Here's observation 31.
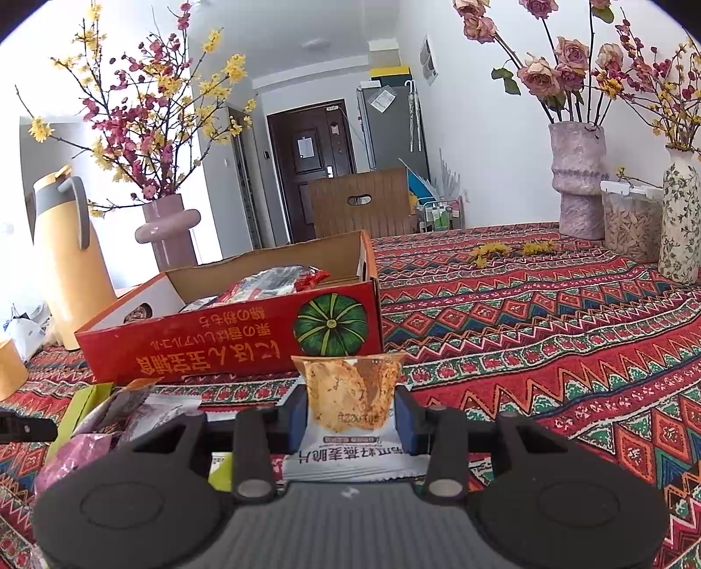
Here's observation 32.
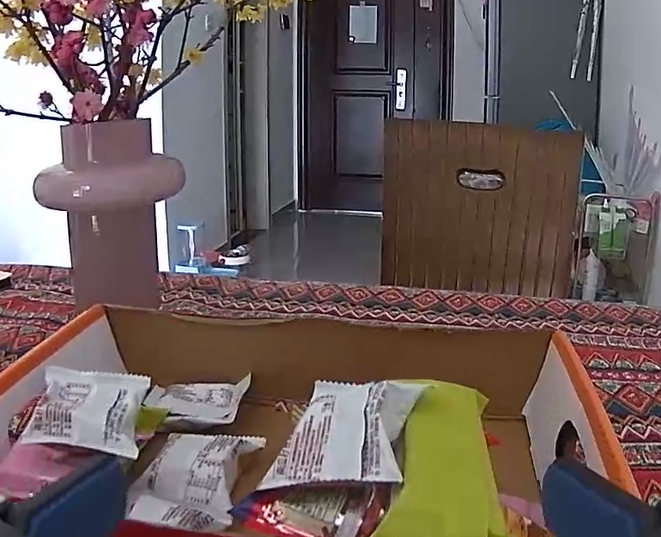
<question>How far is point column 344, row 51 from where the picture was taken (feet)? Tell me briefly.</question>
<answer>Approximately 15.4 ft.</answer>
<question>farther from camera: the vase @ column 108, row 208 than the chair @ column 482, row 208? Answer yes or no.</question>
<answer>No</answer>
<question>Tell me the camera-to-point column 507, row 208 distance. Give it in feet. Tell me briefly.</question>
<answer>3.9 ft from the camera.</answer>
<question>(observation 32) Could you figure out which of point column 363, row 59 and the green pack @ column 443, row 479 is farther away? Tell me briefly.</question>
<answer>The more distant is point column 363, row 59.</answer>
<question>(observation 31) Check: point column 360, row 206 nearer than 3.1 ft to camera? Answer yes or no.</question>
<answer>No</answer>
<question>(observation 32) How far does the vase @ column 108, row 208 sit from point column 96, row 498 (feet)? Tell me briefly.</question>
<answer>Estimated: 1.6 ft.</answer>
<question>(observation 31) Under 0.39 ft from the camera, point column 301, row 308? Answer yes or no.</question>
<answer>No</answer>
